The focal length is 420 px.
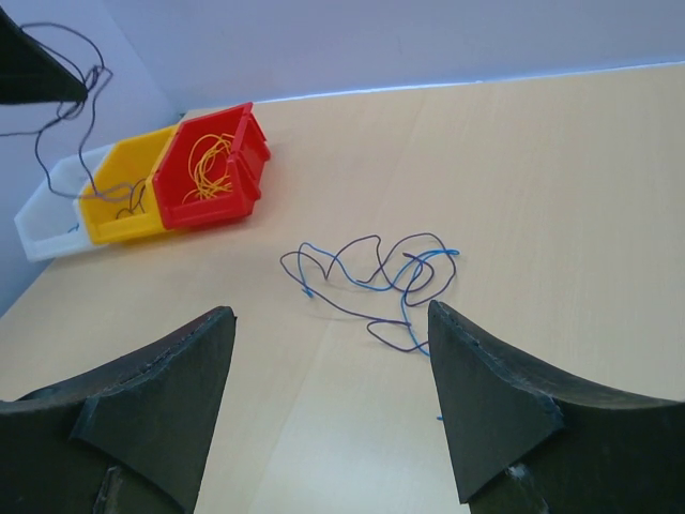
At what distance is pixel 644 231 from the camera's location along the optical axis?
14.43 inches

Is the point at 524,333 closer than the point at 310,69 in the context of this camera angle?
Yes

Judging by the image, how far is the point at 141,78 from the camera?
82.6 centimetres

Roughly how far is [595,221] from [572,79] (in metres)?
0.248

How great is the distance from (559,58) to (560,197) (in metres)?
0.242

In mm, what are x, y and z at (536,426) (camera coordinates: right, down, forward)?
(30, 26, 65)

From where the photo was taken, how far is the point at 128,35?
0.773m

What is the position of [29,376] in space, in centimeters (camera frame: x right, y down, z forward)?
(-37.5, 13.9, 49.8)

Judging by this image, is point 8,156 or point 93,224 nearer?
point 93,224

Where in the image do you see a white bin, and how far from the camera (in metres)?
(43, 230), 0.638 metres

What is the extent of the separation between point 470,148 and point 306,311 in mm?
280

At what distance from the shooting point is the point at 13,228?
64.8cm

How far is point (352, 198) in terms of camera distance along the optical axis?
20.55 inches

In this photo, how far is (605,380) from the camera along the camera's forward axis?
0.989 ft

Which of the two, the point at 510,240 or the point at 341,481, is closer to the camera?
the point at 341,481

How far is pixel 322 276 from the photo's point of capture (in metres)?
0.454

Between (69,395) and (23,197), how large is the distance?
0.755 meters

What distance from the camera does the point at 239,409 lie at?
0.382 metres
